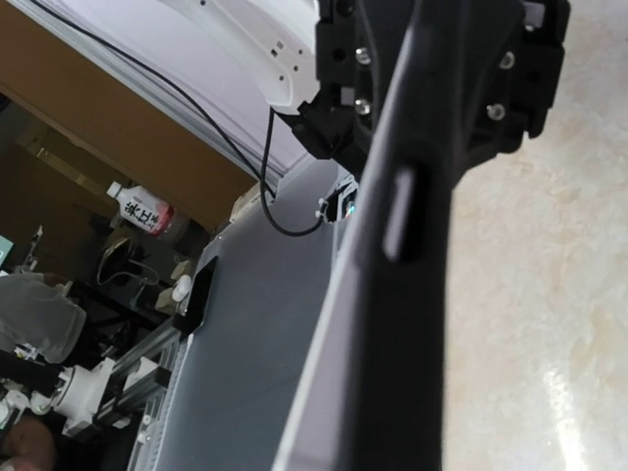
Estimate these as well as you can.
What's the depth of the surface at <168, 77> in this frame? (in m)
0.78 metres.
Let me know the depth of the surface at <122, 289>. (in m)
3.63 metres.
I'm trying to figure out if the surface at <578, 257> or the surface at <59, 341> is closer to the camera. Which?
The surface at <578, 257>.
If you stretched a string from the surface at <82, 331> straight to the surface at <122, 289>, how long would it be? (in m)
0.79 metres.
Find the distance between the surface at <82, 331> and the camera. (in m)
2.85 metres.
